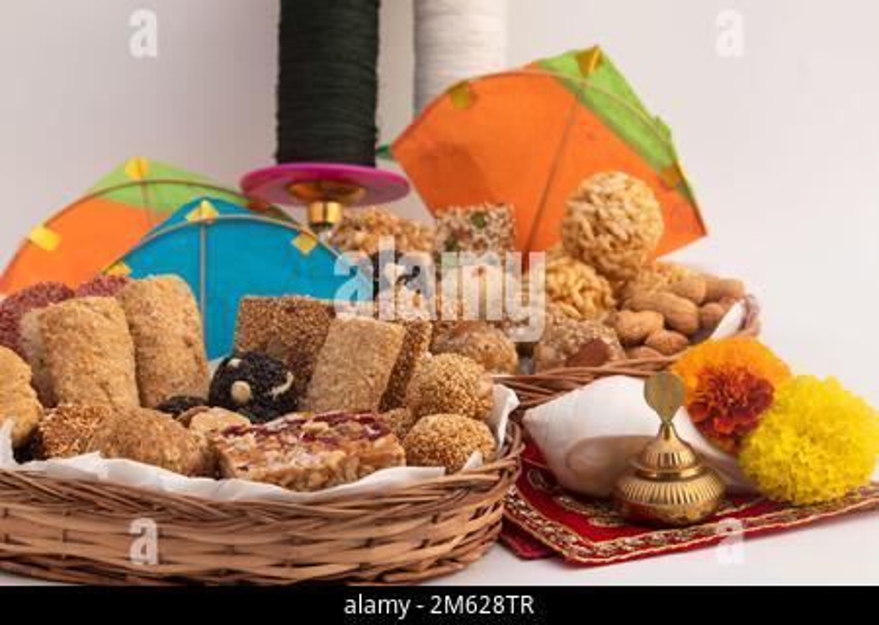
nearer to lens (the jaggery sweet located at 309,450 / the wicker basket located at 586,375): the jaggery sweet
the cream colored sweet located at 165,338 max extent: 2.4 inches
the cream colored sweet located at 165,338 depth estimate: 32.3 inches
width of the cream colored sweet located at 165,338: 1.4 inches
